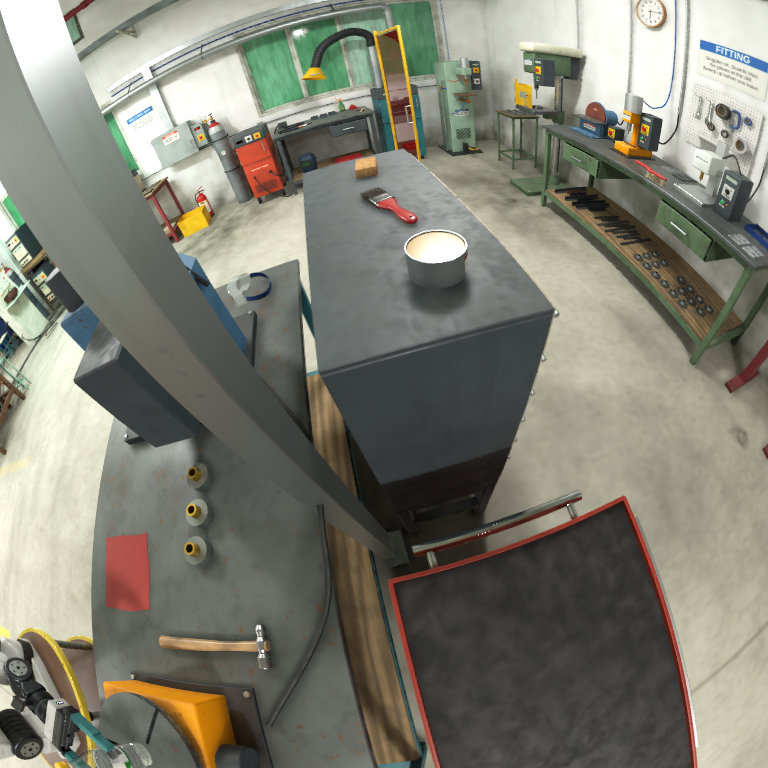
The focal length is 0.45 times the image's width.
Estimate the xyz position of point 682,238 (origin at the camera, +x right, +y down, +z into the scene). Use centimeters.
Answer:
(179.4, -87.5, 138.2)

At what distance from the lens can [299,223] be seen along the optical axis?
335.9 centimetres

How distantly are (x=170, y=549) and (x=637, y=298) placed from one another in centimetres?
295.2

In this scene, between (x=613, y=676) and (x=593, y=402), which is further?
(x=593, y=402)

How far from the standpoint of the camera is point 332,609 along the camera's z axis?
58.4 cm

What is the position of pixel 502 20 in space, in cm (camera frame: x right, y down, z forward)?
(152.7, -468.4, 243.8)

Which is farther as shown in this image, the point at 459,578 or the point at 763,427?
the point at 763,427

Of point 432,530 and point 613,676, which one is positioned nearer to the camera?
point 613,676

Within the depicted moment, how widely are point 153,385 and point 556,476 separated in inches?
64.14

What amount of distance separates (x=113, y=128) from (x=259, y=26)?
247.5 centimetres

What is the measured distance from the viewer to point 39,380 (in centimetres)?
292.7

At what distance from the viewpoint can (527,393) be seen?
25.38 inches

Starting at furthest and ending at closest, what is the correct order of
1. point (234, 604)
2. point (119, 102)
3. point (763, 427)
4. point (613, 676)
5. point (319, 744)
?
1. point (119, 102)
2. point (763, 427)
3. point (234, 604)
4. point (319, 744)
5. point (613, 676)

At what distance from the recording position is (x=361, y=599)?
44.78 inches

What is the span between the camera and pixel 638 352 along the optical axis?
1.758 metres

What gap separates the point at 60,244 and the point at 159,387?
1.931 ft

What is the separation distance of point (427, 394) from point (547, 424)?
1.325 metres

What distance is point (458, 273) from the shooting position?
1.673 feet

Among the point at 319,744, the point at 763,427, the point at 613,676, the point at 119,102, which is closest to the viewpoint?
the point at 613,676

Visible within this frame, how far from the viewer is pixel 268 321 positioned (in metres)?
1.113

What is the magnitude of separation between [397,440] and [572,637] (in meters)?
0.502

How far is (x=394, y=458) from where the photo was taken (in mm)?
742

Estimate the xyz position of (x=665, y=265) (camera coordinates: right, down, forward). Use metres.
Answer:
(2.130, -0.897, 1.880)
